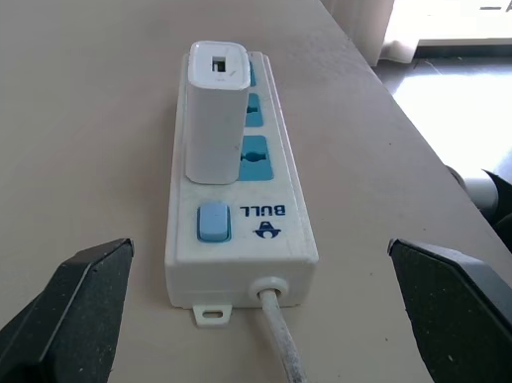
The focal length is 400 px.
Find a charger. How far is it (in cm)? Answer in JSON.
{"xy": [216, 112], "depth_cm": 14.3}
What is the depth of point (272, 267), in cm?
14.8
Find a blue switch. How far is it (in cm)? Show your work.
Location: (212, 223)
Opposite edges: (197, 222), (230, 222)
Apparent size = 230 - 197 = 33 px
Physical size ≈ 1.3 cm
Depth = focal length * physical size / apparent size = 400 * 1.3 / 33 = 15.8 cm
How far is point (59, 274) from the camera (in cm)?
7.5
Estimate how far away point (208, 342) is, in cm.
16.0
